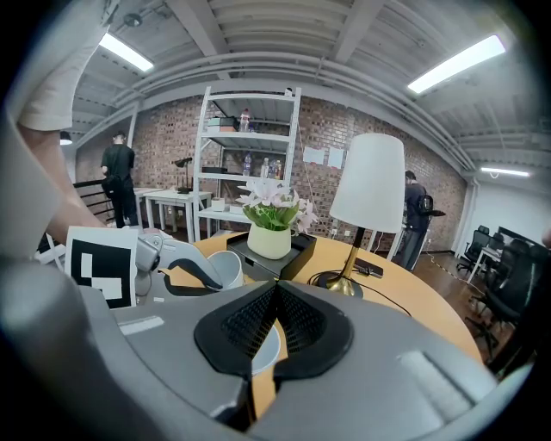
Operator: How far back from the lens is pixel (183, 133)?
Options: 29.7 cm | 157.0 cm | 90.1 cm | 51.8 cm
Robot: 157.0 cm
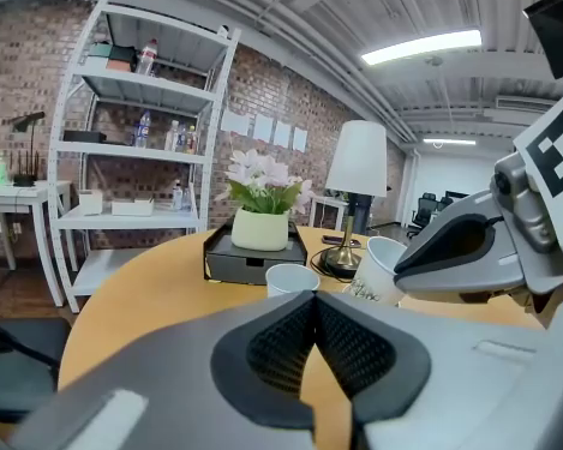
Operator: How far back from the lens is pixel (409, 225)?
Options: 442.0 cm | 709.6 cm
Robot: 442.0 cm
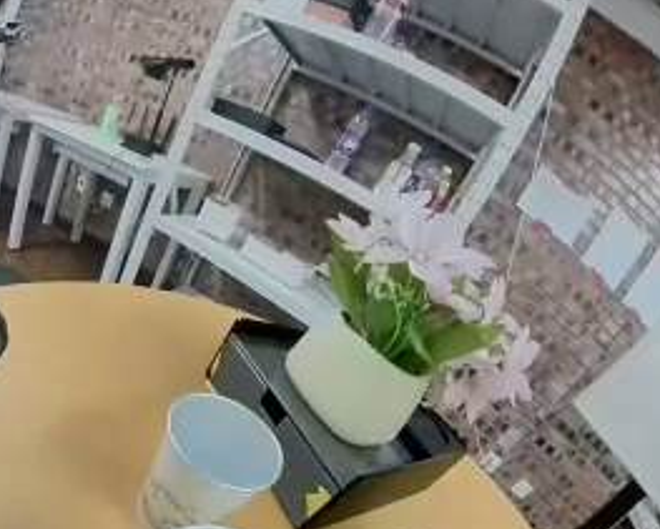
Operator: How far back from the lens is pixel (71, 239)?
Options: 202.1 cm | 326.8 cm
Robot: 202.1 cm
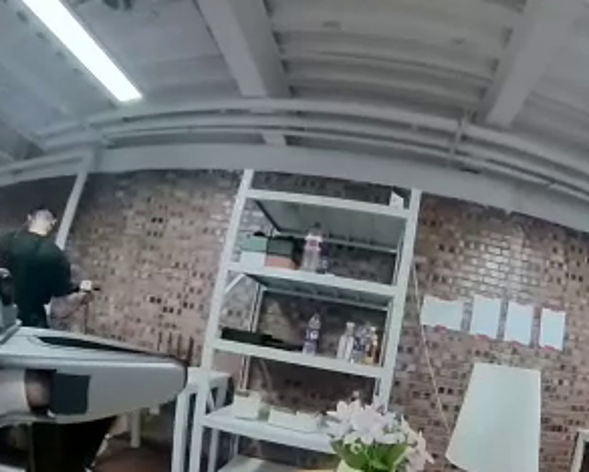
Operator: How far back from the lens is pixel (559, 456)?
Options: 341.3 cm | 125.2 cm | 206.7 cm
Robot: 125.2 cm
